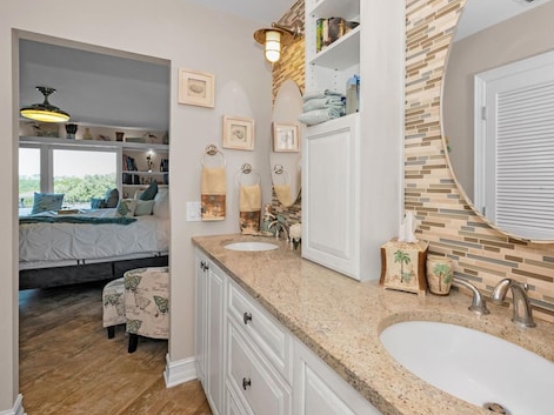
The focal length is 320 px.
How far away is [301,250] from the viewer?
5.23 ft

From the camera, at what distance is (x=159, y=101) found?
5.50 meters

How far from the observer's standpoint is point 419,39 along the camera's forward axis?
3.85ft

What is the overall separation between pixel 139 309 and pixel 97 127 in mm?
5702

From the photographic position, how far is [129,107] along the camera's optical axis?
5.92m

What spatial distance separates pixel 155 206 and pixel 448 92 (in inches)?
189

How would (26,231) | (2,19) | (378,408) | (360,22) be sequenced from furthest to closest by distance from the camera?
(26,231)
(2,19)
(360,22)
(378,408)

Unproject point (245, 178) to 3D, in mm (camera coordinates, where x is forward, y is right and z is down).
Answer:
(2449, -228, -226)

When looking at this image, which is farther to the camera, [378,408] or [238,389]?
[238,389]

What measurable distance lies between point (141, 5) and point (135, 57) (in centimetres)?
33

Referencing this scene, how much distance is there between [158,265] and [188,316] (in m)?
2.16

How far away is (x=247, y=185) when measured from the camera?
8.00 feet

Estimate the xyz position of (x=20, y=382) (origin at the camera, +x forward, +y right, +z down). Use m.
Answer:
(2.28, -1.64, 1.13)

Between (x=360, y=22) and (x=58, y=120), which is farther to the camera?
(x=58, y=120)

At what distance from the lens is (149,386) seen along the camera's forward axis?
2200 millimetres

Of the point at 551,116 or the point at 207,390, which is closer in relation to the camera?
the point at 551,116

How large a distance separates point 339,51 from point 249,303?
114 cm

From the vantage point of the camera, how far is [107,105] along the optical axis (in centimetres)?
578

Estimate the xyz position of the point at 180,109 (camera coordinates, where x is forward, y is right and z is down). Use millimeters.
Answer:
(2191, -632, -656)

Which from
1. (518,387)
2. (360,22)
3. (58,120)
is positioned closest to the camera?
(518,387)

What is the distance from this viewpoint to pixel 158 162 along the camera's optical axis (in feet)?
24.5

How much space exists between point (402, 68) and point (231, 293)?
120cm

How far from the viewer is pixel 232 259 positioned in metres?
1.58
